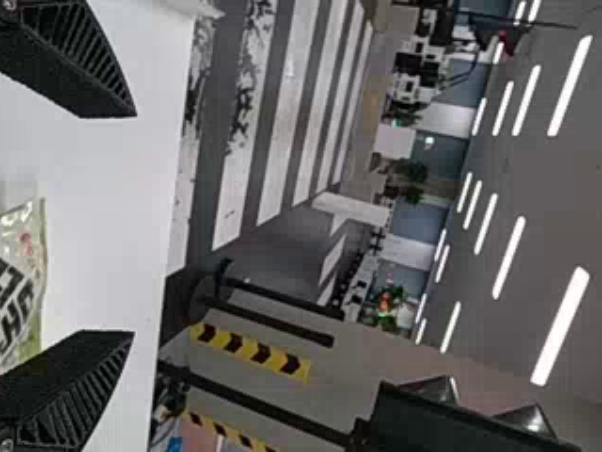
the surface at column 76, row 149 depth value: 0.42 metres
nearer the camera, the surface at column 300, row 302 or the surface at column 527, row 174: the surface at column 300, row 302
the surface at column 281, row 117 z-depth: 3.15 metres
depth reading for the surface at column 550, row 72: 6.53 metres
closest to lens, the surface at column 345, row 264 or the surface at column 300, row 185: the surface at column 300, row 185
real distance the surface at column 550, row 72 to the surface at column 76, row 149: 7.74 metres
